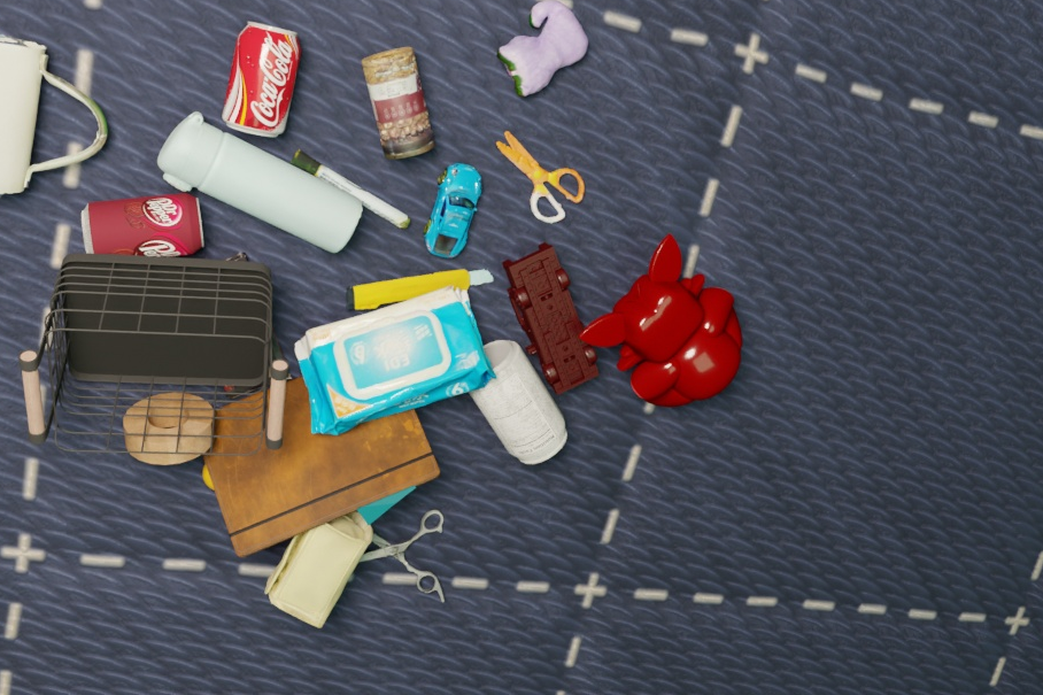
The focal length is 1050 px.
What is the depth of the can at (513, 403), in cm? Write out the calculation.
Endpoints: (483, 347), (552, 457)
Actual size ~ 15.1 cm
Size in the image = sqrt((552 - 483)**2 + (457 - 347)**2) = 130 px
Depth = focal length * actual size / size in the image = 1050 * 15.1 / 130 = 122.0 cm
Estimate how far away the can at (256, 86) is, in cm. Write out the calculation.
Endpoints: (273, 26), (250, 135)
Actual size ~ 11.1 cm
Size in the image = sqrt((273 - 250)**2 + (135 - 26)**2) = 111 px
Depth = focal length * actual size / size in the image = 1050 * 11.1 / 111 = 105.0 cm
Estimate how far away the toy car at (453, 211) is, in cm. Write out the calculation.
Endpoints: (466, 164), (440, 257)
Actual size ~ 10.7 cm
Size in the image = sqrt((466 - 440)**2 + (257 - 164)**2) = 97 px
Depth = focal length * actual size / size in the image = 1050 * 10.7 / 97 = 115.8 cm
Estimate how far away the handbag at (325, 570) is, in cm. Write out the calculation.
Endpoints: (355, 512), (294, 617)
Actual size ~ 13.8 cm
Size in the image = sqrt((355 - 294)**2 + (617 - 512)**2) = 121 px
Depth = focal length * actual size / size in the image = 1050 * 13.8 / 121 = 119.8 cm
